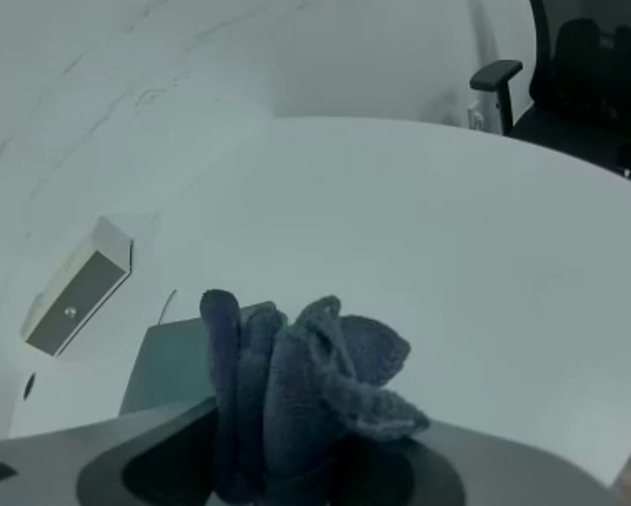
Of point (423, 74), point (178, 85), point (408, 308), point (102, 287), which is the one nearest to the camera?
point (408, 308)

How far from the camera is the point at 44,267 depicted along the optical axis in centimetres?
30.7

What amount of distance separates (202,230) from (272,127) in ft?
0.82

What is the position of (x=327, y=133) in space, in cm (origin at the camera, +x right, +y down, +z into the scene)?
(1.7, -14.9, 30.6)

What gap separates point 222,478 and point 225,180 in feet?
1.18

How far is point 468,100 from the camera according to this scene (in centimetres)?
79.3

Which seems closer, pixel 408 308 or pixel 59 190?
pixel 408 308

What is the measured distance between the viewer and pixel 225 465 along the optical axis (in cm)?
7.8

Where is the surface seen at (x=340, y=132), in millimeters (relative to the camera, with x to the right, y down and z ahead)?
(32, -144, 292)

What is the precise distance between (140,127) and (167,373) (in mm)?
401

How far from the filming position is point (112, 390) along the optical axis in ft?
0.58

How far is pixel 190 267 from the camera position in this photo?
0.818 ft

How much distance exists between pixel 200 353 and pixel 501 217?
21.1 centimetres

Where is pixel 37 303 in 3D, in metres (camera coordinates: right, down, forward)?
(-0.505, 0.083, 0.288)

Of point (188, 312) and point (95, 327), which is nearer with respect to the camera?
point (188, 312)

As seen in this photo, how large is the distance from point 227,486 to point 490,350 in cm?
12.9

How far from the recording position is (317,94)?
1.628 ft

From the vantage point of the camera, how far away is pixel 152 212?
0.41 m

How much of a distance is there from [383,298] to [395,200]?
0.261 ft

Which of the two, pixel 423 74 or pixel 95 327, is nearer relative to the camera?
pixel 95 327

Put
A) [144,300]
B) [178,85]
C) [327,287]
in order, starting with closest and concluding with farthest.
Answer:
[327,287], [144,300], [178,85]

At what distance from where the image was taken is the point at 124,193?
0.36 metres

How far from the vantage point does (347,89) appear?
20.81 inches
